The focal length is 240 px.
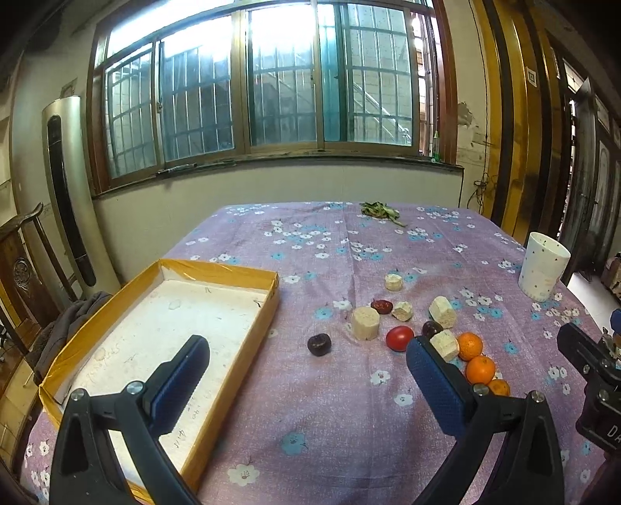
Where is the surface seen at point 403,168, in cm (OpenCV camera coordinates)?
(56.6, -57.8, 122.5)

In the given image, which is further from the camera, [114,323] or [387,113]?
[387,113]

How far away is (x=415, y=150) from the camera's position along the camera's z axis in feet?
4.115

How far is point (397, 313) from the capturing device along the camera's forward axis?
28.6cm

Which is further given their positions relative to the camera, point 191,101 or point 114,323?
point 191,101

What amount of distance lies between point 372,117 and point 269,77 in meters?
0.709

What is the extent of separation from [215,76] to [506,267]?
5.976 feet

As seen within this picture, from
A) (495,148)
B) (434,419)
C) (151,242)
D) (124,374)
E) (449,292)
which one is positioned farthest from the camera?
(151,242)

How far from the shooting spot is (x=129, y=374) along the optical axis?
0.669 ft

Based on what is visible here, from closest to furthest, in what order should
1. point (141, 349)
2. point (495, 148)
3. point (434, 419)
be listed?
1. point (434, 419)
2. point (141, 349)
3. point (495, 148)

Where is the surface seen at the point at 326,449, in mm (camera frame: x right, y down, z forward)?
(17, 152, 157)

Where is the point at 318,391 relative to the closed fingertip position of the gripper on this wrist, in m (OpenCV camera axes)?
(0.012, 0.086, 0.080)

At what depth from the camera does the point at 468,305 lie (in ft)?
0.985

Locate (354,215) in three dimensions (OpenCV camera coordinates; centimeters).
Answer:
(13.1, -14.3, 63.8)

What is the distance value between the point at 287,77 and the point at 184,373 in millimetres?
1620

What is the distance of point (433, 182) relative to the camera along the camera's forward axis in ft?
4.091

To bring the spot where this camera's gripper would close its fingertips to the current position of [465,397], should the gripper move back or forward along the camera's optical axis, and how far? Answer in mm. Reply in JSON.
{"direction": "back", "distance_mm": 72}

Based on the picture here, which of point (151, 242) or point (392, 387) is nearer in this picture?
point (392, 387)

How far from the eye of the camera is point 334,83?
1103 millimetres

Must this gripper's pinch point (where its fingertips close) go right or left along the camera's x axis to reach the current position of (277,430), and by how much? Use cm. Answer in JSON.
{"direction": "left", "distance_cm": 2.5}

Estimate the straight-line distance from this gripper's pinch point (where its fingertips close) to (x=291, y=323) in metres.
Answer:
0.173

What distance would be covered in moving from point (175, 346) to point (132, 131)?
2.015 metres

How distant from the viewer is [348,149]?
4.238ft

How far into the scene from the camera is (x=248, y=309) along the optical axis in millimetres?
319

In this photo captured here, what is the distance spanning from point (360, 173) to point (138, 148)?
1.705 m

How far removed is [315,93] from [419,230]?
1112 millimetres

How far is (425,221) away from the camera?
0.600m
